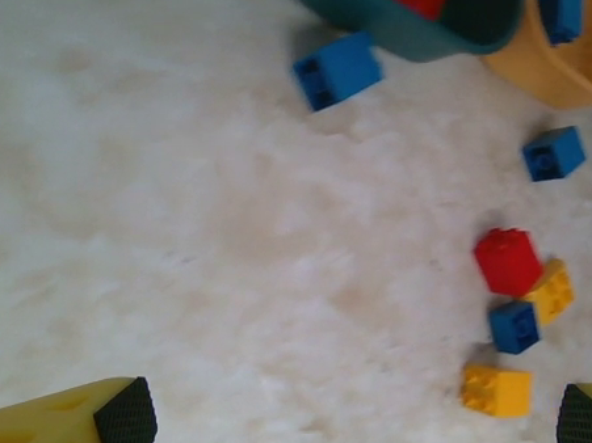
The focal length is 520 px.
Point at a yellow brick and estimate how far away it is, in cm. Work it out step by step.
Location: (495, 389)
Opposite edges: (461, 386), (529, 397)
Apparent size = √((529 - 461)² + (397 - 386)²) = 69 px
True size ≈ 5.0 cm
Depth = focal length · true size / apparent size = 520 · 5.0 / 69 = 37.7 cm
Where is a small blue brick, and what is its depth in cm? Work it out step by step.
Location: (515, 325)
Opposite edges: (509, 302), (519, 353)
Apparent size = √((519 - 509)² + (353 - 302)²) = 52 px
True size ≈ 3.9 cm
Depth = focal length · true size / apparent size = 520 · 3.9 / 52 = 39.0 cm
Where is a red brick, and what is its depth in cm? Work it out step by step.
Location: (508, 261)
Opposite edges: (493, 228), (524, 295)
Apparent size = √((524 - 493)² + (295 - 228)²) = 74 px
True size ≈ 5.5 cm
Depth = focal length · true size / apparent size = 520 · 5.5 / 74 = 38.6 cm
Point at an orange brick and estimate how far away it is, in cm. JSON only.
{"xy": [550, 290], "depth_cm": 41.8}
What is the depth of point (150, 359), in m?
0.259
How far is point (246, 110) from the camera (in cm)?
29.4
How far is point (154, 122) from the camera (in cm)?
26.5
